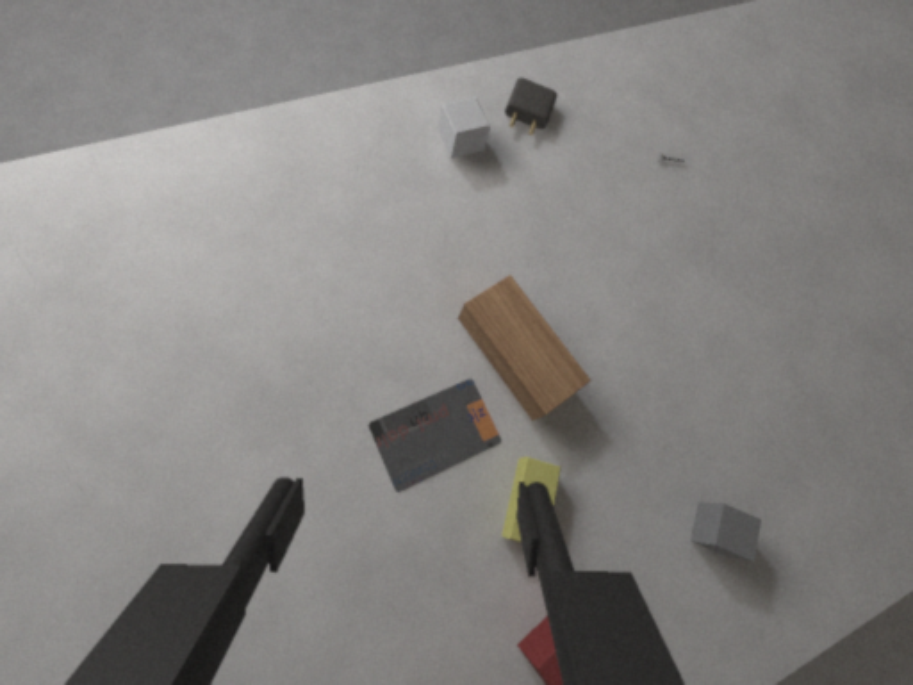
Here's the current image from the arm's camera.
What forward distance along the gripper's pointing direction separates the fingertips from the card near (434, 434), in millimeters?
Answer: The gripper's remaining advance to be level with the card near (434, 434) is 201 mm.
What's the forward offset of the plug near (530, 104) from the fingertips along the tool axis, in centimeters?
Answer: In the gripper's forward direction, the gap from the tips to the plug near (530, 104) measures 36.0 cm.
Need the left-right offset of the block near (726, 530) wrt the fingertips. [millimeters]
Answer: The off-center distance of the block near (726, 530) from the gripper centerline is 203 mm right.
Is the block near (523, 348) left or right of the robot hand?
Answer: Horizontally, the block near (523, 348) is offset from the gripper to the right.
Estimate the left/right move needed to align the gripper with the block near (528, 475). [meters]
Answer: To be in line with the block near (528, 475), the fingertips should slide 0.064 m right.
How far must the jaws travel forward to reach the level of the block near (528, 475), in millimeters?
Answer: The fingertips would come level with the block near (528, 475) after a forward move of 175 mm.
